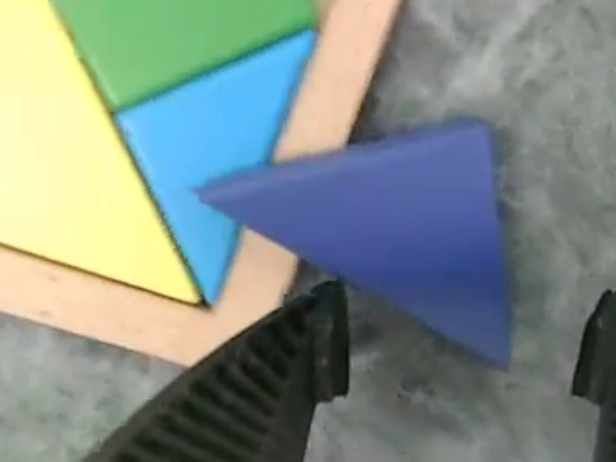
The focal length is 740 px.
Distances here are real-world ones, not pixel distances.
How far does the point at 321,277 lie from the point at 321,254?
13mm

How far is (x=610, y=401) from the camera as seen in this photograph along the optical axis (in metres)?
0.098

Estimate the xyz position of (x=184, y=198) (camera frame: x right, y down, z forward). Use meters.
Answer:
(-0.019, -0.005, 0.121)

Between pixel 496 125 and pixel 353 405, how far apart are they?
0.193 ft

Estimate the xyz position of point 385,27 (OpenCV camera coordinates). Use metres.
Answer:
(0.012, -0.033, 0.118)

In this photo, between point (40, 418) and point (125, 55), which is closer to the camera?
point (125, 55)

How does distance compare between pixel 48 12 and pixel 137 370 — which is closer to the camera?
pixel 48 12

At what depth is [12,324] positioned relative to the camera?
0.449 feet

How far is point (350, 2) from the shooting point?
11.8cm

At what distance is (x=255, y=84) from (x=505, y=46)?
0.046 metres

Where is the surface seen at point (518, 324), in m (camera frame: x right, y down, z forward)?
(0.040, 0.018, 0.140)

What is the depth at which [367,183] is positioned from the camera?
0.120 metres

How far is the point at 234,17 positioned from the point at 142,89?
0.059 ft

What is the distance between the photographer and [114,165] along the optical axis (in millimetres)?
121

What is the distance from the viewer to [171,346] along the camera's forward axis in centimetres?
12.8

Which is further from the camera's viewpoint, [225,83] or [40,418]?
[40,418]

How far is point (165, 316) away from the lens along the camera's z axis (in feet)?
0.415

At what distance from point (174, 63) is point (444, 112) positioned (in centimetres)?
4.7

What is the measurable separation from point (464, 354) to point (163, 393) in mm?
62

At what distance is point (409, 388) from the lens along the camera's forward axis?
0.142 metres

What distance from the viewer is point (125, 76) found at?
0.117 meters
